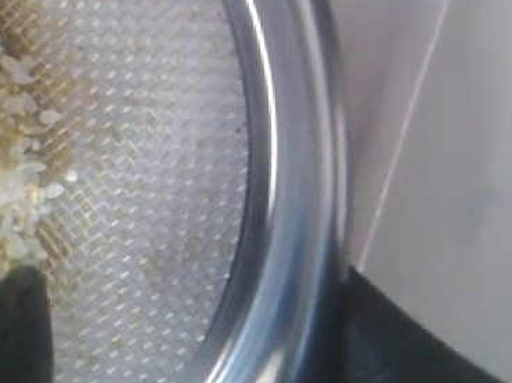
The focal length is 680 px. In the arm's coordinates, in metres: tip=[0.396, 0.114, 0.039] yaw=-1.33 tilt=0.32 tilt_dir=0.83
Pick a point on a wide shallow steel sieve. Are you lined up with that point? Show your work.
Wide shallow steel sieve: at (193, 120)
Where the gripper would land: (186, 298)
Error right in the picture ~ 0.001 m
Error up in the picture ~ 0.036 m
Picture right, in the arm's axes = (cos(yaw), sin(yaw)) = (cos(-1.33), sin(-1.33)) = (0.238, -0.971)
Picture up, in the arm's axes = (-sin(yaw), cos(yaw)) = (0.971, 0.238)
Move = error right * picture right + error up * picture up = 0.001 * (0.238, -0.971) + 0.036 * (0.971, 0.238) = (0.035, 0.008) m
Target = tip + move = (0.396, 0.114) + (0.035, 0.008) = (0.431, 0.122) m
Length of the move = sqrt(0.035**2 + 0.008**2) = 0.036 m
Lined up (within 0.02 m)? 0.036 >= 0.02, so no
